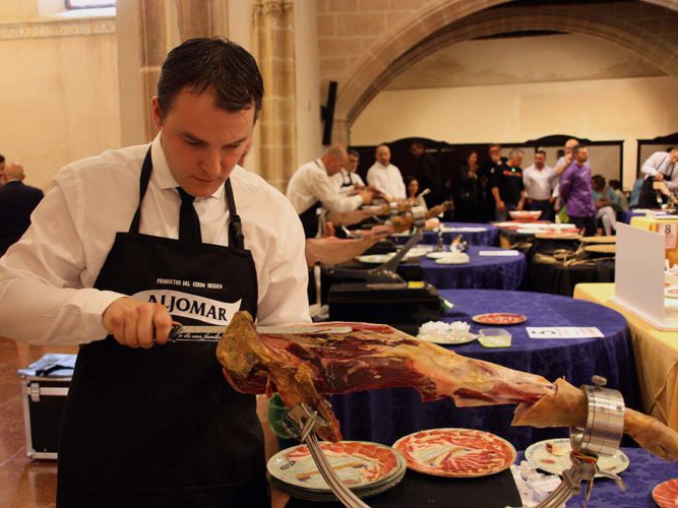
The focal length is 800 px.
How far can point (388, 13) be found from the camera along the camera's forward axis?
11.9 meters

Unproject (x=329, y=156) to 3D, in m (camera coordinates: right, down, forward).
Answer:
(-0.08, -0.82, 6.77)

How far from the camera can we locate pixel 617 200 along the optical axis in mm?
14349

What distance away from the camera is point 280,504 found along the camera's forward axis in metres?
3.42

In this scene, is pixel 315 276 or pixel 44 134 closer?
pixel 315 276

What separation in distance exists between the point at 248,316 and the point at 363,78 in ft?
36.3

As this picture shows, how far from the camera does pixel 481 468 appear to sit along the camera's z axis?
68.5 inches

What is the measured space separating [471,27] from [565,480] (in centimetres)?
1357

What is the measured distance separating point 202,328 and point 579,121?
57.7 ft

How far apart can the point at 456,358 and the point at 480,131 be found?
17051 millimetres

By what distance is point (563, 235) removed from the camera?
706cm

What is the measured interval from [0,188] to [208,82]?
6373 millimetres

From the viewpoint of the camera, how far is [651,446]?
46.9 inches

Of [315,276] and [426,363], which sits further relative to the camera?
[315,276]

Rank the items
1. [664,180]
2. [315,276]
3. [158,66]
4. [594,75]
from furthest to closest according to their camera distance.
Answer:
1. [594,75]
2. [664,180]
3. [315,276]
4. [158,66]

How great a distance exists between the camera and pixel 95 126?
956 centimetres

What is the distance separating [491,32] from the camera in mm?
14256

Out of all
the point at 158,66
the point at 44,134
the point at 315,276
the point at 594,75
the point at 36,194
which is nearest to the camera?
the point at 158,66

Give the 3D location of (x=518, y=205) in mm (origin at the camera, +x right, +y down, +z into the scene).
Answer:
(3019, -810, 13440)

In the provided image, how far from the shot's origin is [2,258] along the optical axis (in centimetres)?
158

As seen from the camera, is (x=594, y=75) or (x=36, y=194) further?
(x=594, y=75)

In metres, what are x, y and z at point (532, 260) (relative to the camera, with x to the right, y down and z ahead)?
(1.58, 0.05, 6.57)

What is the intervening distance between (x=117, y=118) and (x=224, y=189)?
325 inches
